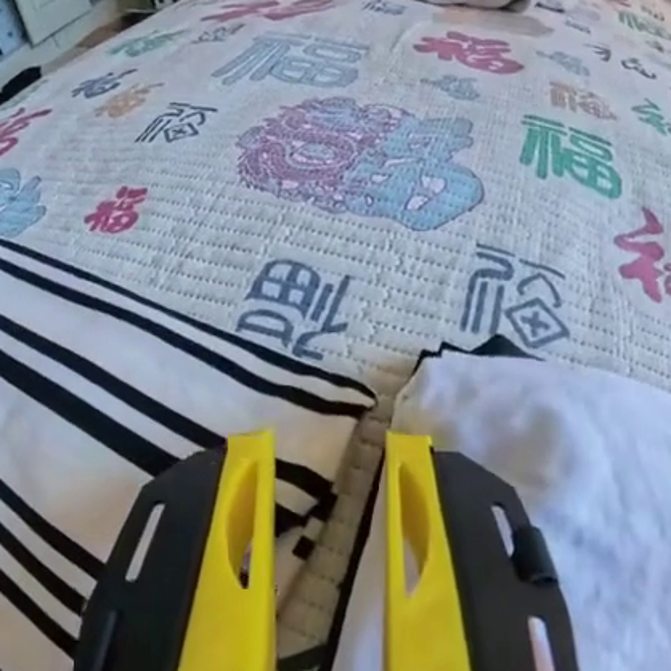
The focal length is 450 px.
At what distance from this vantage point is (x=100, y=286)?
265 mm

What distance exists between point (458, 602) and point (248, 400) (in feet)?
0.544

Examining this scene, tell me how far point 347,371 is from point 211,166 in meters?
0.199

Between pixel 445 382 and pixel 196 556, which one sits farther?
pixel 445 382

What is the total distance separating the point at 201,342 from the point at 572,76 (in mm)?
507

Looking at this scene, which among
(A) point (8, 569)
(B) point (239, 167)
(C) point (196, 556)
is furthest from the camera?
(B) point (239, 167)

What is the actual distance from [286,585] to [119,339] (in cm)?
16.0

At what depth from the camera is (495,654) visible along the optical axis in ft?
0.181

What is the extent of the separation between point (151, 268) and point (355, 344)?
0.140 metres

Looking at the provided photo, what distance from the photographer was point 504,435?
136 mm

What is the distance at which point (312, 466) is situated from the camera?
19.9cm

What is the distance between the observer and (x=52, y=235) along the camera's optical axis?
0.298 m

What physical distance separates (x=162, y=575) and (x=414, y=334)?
7.45 inches

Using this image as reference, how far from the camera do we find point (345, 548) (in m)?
0.179

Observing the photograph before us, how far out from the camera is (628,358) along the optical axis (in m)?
0.227

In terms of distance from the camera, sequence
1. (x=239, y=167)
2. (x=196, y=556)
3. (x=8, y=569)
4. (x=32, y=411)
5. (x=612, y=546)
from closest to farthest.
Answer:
(x=196, y=556) < (x=612, y=546) < (x=8, y=569) < (x=32, y=411) < (x=239, y=167)

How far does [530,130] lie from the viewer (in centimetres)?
35.9

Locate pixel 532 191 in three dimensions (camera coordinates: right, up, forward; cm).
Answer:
(13.9, 10.8, 30.8)

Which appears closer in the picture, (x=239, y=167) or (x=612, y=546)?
(x=612, y=546)

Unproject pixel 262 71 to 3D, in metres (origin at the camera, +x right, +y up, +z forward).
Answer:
(-0.071, 0.270, 0.424)

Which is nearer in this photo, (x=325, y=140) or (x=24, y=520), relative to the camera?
(x=24, y=520)

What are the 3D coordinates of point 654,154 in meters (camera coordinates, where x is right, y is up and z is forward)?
(0.295, 0.187, 0.358)

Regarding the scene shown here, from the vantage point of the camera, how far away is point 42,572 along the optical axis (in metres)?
0.155
